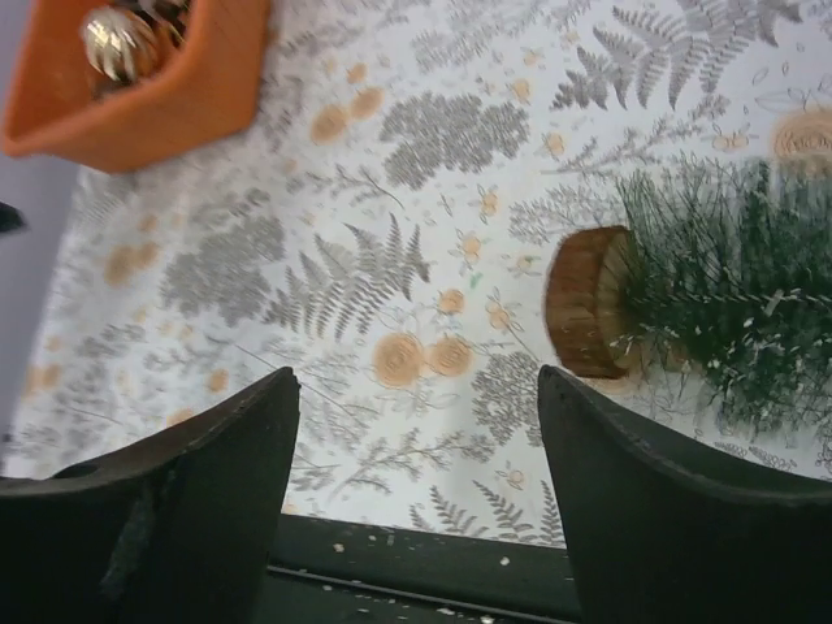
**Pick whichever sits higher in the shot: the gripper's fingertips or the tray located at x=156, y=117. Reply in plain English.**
In the shot, the tray located at x=156, y=117 appears higher than the gripper's fingertips.

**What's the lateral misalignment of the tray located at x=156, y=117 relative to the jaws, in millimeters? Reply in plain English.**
About 239 millimetres left.

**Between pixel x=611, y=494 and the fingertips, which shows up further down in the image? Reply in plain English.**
In the image, pixel x=611, y=494 appears further down.

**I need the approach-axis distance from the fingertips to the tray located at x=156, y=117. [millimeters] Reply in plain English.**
That'd be 357 millimetres.

